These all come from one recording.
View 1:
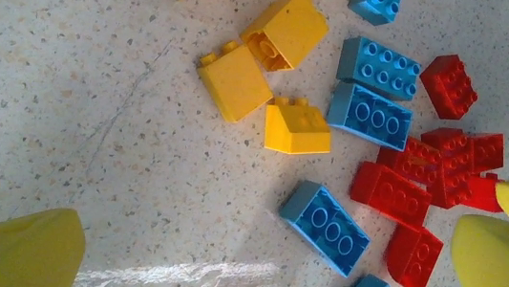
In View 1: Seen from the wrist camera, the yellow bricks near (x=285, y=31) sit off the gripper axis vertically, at 0.6 cm up.
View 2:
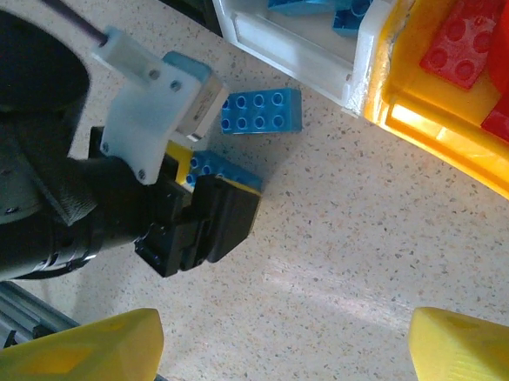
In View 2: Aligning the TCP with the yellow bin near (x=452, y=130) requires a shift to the right.
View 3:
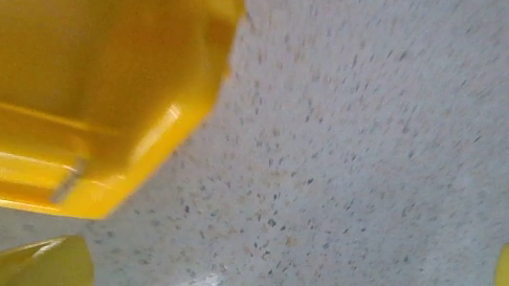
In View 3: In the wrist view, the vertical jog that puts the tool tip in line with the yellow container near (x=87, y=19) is 3.7 cm up.
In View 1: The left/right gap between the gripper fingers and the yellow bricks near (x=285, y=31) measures 1.0 cm right.
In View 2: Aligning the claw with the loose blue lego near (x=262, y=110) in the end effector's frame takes 1.5 cm left and 1.8 cm up.
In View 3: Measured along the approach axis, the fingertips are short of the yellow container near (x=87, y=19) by 7.1 cm.
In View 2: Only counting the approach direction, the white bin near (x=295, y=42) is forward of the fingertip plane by 16.6 cm.
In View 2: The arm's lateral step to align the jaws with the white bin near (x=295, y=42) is 0.8 cm right.
